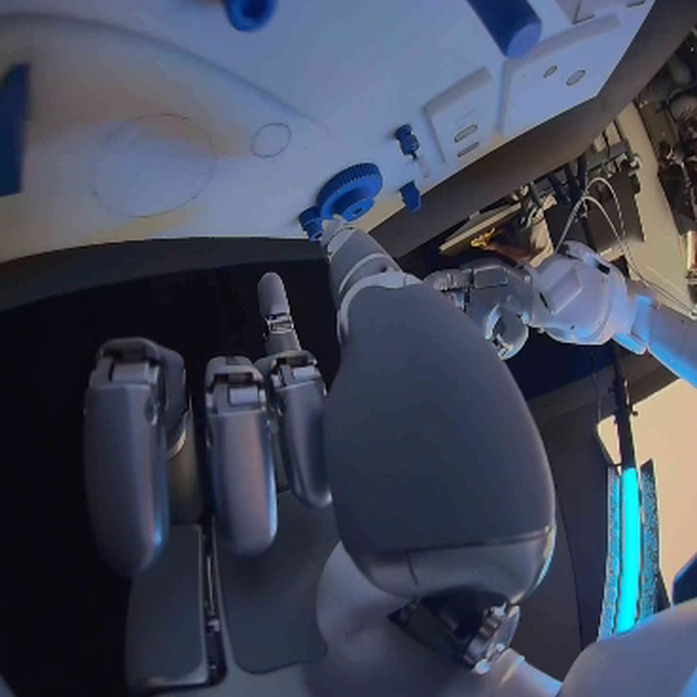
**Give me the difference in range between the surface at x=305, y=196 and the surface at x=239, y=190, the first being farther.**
It's 5 cm deeper.

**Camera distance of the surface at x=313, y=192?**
That's 20 cm.

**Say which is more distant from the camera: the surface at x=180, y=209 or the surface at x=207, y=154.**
The surface at x=180, y=209 is more distant.

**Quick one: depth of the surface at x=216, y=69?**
I'd estimate 7 cm.

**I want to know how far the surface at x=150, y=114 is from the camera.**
6 cm or so.

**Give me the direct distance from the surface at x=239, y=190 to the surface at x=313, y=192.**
They're about 7 cm apart.

